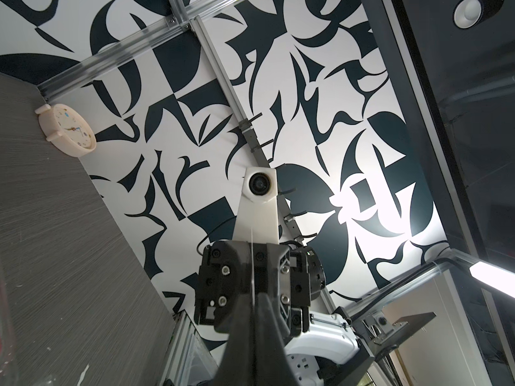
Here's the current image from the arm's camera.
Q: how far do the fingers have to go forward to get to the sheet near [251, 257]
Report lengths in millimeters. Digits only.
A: 74
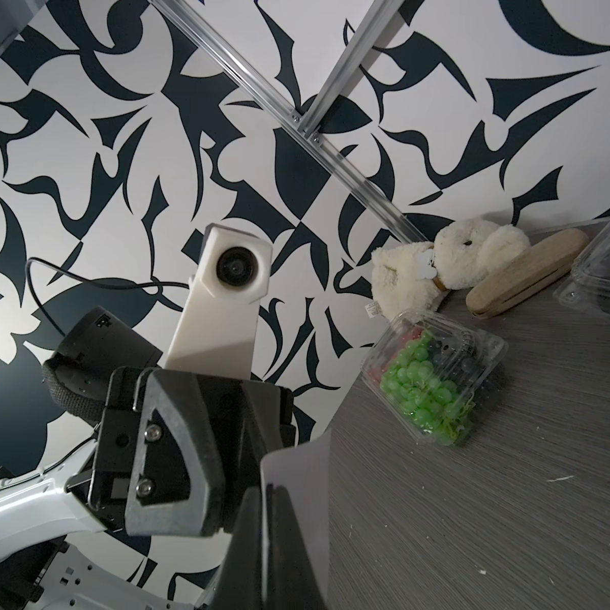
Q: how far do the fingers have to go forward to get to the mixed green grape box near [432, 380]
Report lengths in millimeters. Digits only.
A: 297
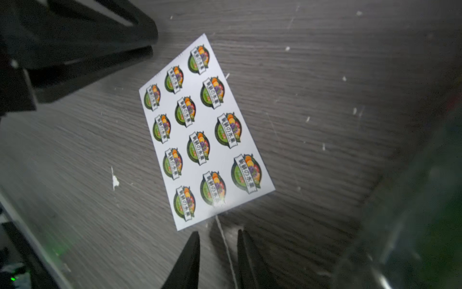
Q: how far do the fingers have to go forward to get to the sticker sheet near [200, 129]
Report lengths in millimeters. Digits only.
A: 45
